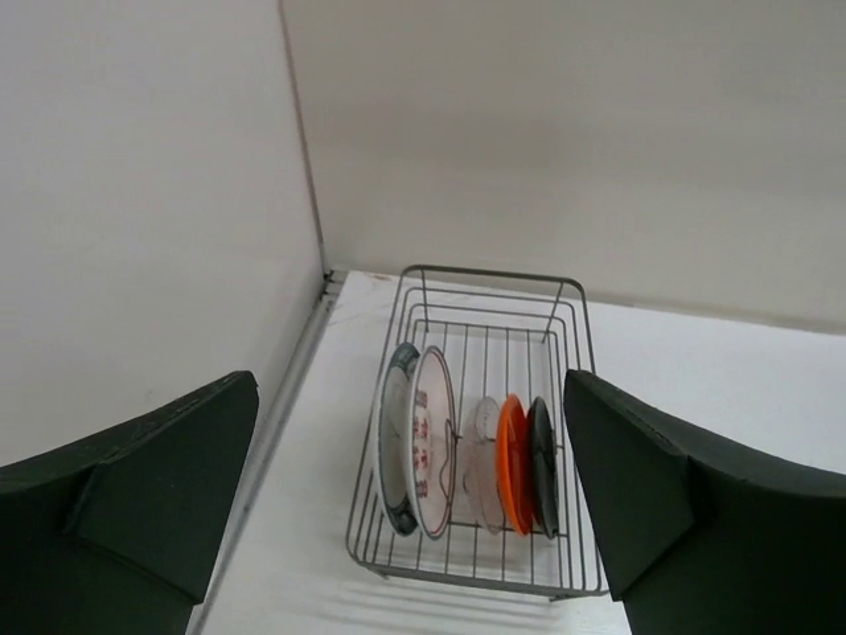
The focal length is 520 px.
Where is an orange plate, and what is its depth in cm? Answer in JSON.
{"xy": [512, 433], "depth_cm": 52.1}
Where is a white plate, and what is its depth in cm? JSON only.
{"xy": [480, 426], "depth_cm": 53.9}
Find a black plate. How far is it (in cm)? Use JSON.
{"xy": [542, 443], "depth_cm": 53.7}
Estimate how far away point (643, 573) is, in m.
0.094
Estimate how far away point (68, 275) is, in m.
0.348
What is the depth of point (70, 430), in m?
0.371
